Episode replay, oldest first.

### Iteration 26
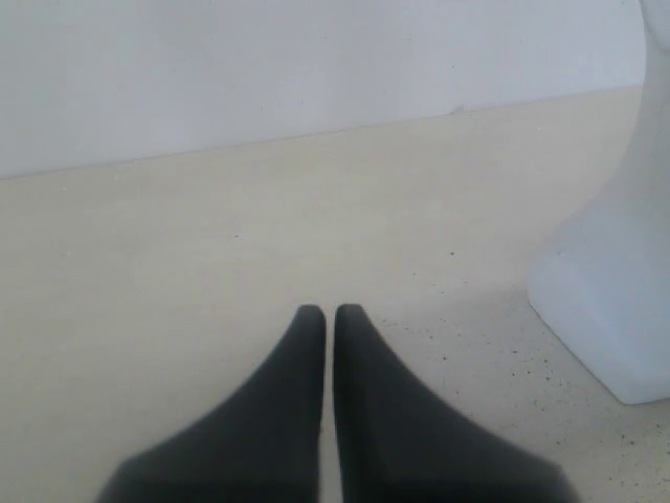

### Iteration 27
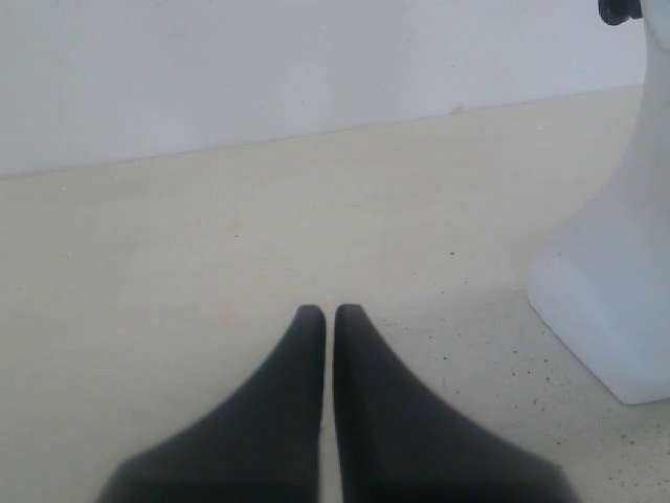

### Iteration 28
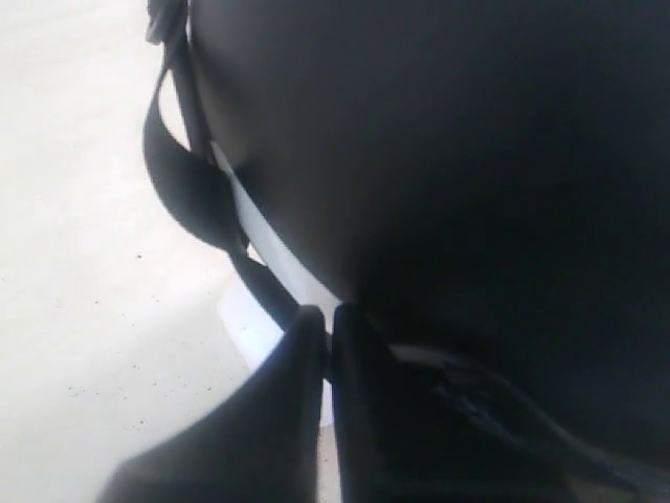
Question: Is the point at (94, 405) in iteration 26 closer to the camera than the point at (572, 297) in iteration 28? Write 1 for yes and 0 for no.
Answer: 0

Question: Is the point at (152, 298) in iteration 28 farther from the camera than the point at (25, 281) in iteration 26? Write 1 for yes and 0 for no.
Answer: 0

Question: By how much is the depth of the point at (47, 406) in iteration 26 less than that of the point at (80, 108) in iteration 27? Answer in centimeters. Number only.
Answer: 27

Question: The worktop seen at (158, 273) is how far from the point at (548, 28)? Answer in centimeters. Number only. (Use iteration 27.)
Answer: 59

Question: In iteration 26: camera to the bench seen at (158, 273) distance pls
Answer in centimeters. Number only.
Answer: 46

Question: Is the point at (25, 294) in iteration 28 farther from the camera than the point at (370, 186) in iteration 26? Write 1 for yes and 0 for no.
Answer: 0

